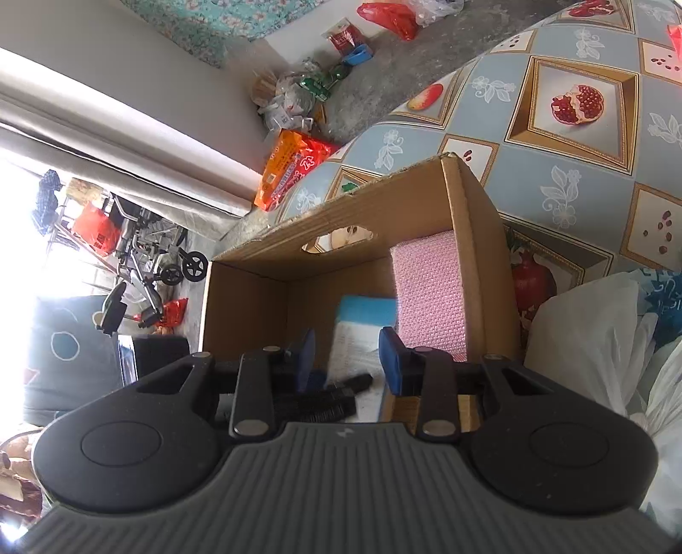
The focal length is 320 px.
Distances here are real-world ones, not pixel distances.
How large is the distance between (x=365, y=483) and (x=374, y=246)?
0.265 m

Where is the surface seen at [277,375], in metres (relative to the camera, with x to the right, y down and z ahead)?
(-0.020, 0.033, 0.088)

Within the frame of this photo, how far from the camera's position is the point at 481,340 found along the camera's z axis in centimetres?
12.9

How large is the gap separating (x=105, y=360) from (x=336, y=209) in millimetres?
2093

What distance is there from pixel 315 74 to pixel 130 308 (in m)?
1.730

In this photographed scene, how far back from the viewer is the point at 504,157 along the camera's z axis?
0.275 m

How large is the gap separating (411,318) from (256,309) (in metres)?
0.204

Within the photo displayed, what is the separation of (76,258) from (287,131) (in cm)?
162.0

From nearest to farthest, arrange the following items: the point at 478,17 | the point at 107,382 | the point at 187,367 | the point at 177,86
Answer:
the point at 187,367, the point at 478,17, the point at 177,86, the point at 107,382

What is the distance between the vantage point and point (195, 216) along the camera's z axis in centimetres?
146.4

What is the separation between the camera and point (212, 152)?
4.145ft

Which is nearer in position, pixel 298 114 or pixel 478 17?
pixel 478 17

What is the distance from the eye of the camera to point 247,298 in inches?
14.63

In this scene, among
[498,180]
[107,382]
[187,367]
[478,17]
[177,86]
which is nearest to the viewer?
[187,367]

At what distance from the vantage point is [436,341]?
236 mm

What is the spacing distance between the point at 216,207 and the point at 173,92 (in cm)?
61.2

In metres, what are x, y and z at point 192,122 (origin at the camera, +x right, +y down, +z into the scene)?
(-0.672, -0.612, 1.185)

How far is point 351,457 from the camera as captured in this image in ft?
0.162

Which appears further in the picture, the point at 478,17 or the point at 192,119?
the point at 192,119

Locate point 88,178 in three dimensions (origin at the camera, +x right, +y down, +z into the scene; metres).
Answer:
(-1.141, -0.373, 1.034)

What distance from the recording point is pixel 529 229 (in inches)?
9.64

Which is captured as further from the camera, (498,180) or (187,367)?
(498,180)

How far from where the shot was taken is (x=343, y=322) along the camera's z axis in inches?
12.52
